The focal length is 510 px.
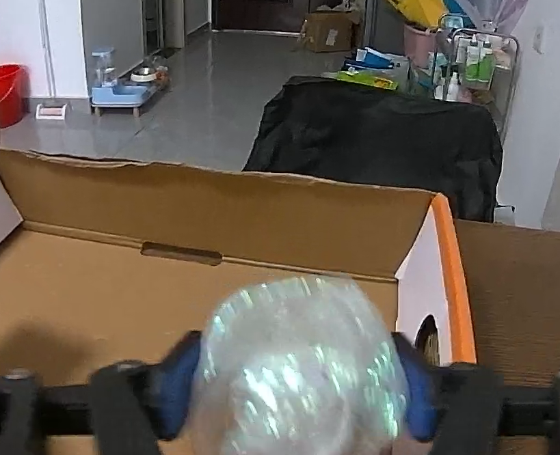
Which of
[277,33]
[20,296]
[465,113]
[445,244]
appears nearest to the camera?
[445,244]

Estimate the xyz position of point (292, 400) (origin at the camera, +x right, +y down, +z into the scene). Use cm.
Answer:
(0.3, 3.7, 10.4)

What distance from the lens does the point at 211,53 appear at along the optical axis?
3.762m

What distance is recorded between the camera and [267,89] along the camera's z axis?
3075mm

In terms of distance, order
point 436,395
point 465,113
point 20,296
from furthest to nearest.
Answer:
1. point 465,113
2. point 20,296
3. point 436,395

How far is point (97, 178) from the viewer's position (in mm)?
329

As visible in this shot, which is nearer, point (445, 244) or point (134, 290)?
point (445, 244)

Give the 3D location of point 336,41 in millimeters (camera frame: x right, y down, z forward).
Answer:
(440, -1468, 3815)

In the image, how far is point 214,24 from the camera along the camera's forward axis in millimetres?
4428

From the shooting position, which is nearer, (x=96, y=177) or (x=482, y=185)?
(x=96, y=177)

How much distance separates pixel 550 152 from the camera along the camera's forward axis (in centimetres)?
129.8

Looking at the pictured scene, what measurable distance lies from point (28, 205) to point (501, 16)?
1.997m

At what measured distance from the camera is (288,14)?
432.2 centimetres

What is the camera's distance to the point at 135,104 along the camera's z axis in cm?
264.5

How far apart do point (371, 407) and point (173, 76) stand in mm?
3417

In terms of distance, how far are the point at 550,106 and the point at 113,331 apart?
4.598 feet

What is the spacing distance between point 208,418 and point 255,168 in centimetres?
92.6

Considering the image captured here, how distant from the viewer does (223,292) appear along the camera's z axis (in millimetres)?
316

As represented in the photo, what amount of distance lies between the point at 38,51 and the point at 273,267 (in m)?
2.711

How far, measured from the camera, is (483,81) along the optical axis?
1554 mm

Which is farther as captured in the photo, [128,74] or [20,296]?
[128,74]

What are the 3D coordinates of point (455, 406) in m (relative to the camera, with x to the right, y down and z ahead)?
(0.029, 0.030, 0.078)

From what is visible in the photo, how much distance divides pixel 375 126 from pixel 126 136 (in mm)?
1778
